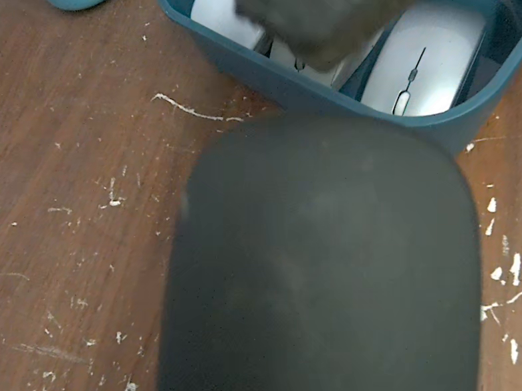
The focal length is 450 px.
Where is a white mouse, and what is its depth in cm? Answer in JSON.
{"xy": [428, 54], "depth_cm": 27.9}
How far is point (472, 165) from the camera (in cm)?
27.7
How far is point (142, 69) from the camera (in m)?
0.374
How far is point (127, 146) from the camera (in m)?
0.349
